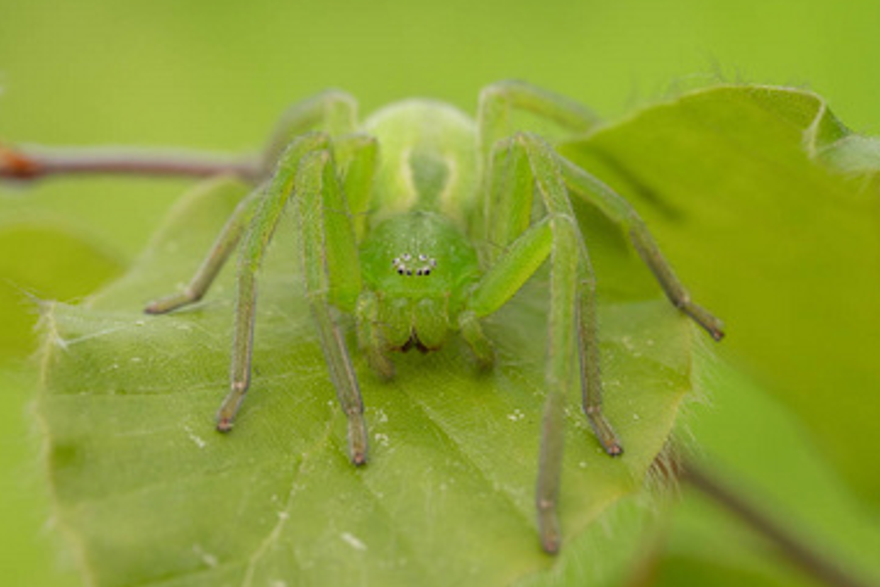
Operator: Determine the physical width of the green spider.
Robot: 20mm.
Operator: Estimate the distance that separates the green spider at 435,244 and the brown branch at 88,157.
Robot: 17mm.
